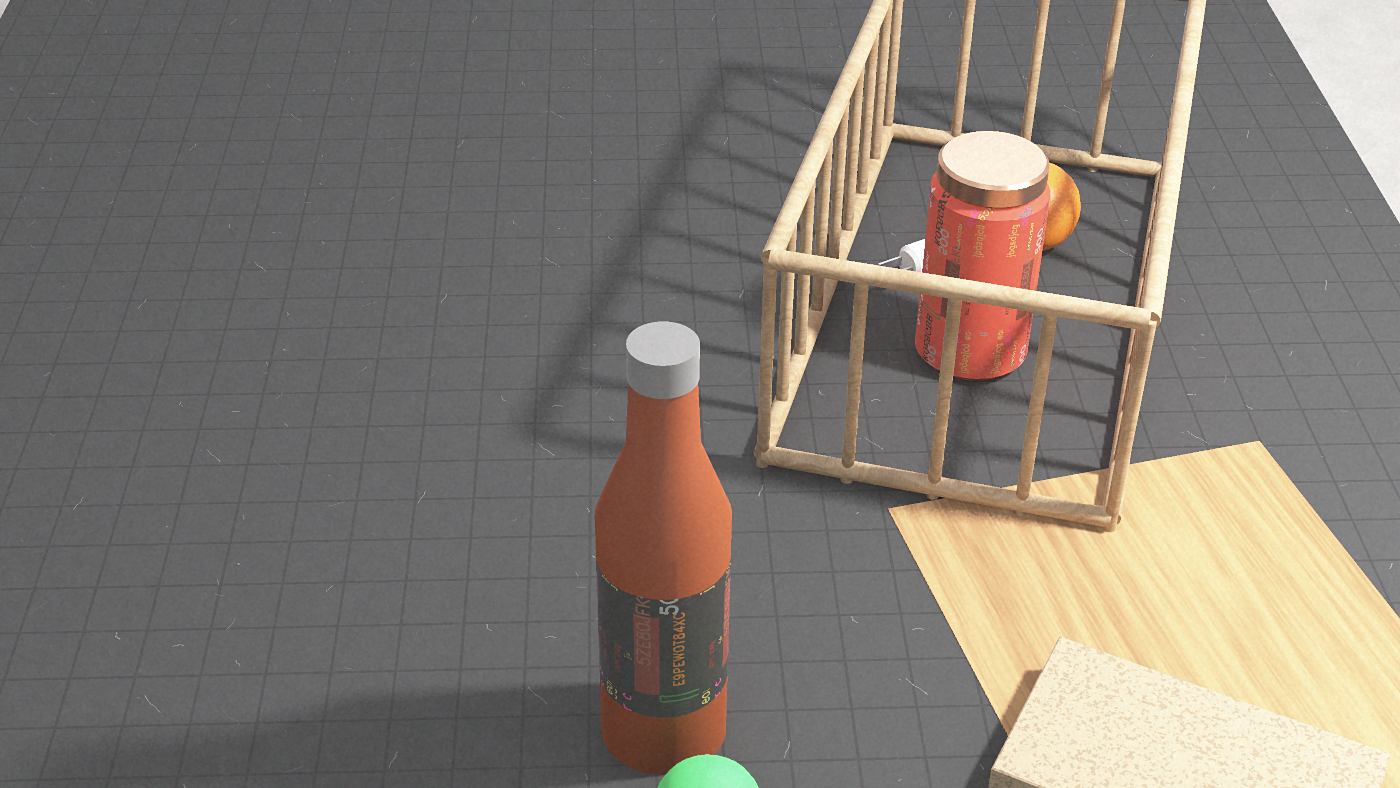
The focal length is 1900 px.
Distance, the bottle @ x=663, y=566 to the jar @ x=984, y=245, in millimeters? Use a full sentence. The distance from the bottle @ x=663, y=566 to the jar @ x=984, y=245 is 346 mm.
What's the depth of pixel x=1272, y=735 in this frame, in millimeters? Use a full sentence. The picture puts pixel x=1272, y=735 at a depth of 882 mm.
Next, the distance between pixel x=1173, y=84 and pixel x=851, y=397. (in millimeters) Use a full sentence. Measured in 3D, the distance from pixel x=1173, y=84 to pixel x=851, y=397 is 532 mm.
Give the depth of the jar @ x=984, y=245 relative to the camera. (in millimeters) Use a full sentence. From the lens, the jar @ x=984, y=245 is about 1062 mm away.
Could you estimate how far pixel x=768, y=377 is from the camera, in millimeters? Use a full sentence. In this image, the depth of pixel x=768, y=377 is roughly 1024 mm.
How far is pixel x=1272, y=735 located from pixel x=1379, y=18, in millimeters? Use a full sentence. The estimated distance from pixel x=1379, y=18 to pixel x=1272, y=735 is 2348 mm.
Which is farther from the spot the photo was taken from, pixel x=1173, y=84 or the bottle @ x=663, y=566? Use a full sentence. Out of pixel x=1173, y=84 and the bottle @ x=663, y=566, the one further from the camera is pixel x=1173, y=84.
